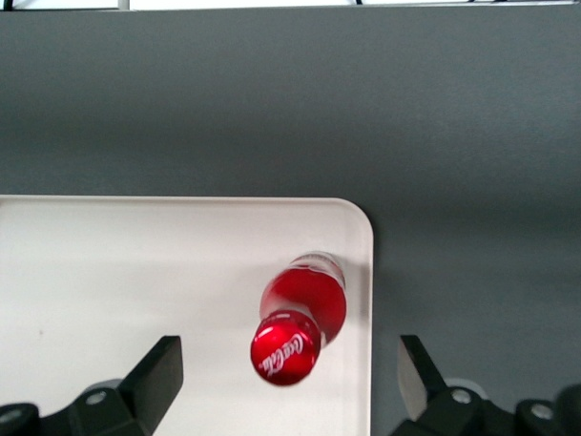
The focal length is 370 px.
1. How far is the bottle from the fingertips, broken down into sideways, up-down and forward-back? Reply in plain English.
The move is 0.6 cm right, 1.0 cm up and 1.0 cm forward.
